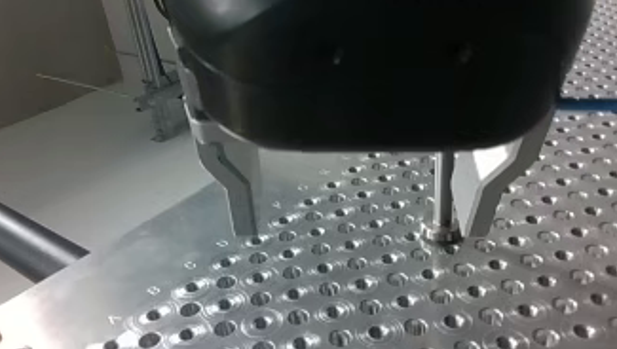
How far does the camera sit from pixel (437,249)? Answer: 25.3 cm
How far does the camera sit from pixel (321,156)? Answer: 34.2 cm
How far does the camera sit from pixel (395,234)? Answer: 26.6 cm
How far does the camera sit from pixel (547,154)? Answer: 31.8 cm
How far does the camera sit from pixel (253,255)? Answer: 26.2 cm
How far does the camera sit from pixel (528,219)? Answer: 26.9 cm
